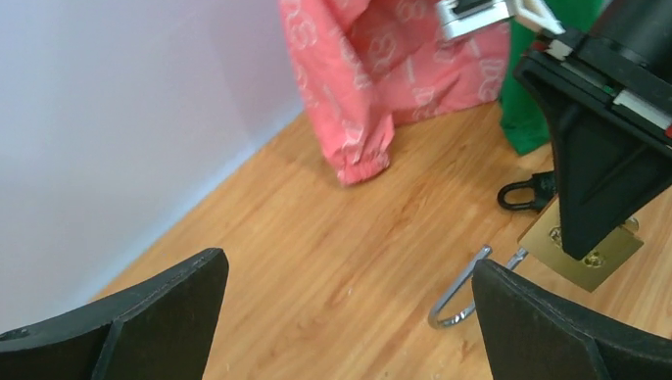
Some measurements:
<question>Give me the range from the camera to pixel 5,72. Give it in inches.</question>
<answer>approx. 20.7 inches</answer>
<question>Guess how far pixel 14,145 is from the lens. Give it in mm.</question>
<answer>approx. 551 millimeters</answer>
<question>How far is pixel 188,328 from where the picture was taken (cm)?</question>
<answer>approx. 11.6 centimeters</answer>
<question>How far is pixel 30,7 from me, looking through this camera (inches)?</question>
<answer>approx. 20.6 inches</answer>
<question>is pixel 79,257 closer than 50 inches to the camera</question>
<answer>yes</answer>
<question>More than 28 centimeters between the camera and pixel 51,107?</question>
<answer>yes</answer>
